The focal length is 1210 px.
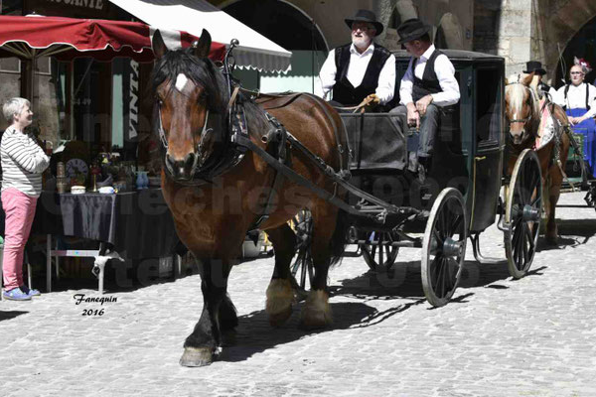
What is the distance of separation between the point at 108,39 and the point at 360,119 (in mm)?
2334

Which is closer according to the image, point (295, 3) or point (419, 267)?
point (419, 267)

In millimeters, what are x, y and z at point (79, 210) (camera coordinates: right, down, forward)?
(-1747, 99, 9723)

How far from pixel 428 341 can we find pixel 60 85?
806cm

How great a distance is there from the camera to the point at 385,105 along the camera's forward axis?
30.8ft

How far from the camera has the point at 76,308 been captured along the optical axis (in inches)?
353

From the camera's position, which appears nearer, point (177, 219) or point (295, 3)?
point (177, 219)

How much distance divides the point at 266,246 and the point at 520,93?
3047mm

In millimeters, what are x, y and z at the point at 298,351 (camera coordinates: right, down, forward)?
(3, 926, 7312)

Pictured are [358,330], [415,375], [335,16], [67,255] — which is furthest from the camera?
[335,16]

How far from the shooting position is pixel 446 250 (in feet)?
29.6

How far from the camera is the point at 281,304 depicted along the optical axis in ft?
26.4

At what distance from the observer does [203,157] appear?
22.0 feet

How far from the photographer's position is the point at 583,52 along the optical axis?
2958 centimetres

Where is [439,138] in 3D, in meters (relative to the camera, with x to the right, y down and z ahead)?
(1.09, -0.46, 9.35)

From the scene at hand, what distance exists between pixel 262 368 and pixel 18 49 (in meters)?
5.40

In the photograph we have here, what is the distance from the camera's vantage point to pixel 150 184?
1058cm

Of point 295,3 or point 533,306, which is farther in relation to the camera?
point 295,3

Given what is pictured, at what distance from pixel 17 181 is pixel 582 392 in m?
4.88

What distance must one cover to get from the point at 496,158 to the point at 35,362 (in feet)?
15.6

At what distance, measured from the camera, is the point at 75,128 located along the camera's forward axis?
15140 mm

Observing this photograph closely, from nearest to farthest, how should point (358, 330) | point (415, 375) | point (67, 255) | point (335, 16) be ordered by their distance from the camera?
point (415, 375) < point (358, 330) < point (67, 255) < point (335, 16)

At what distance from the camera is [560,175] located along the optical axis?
44.3ft
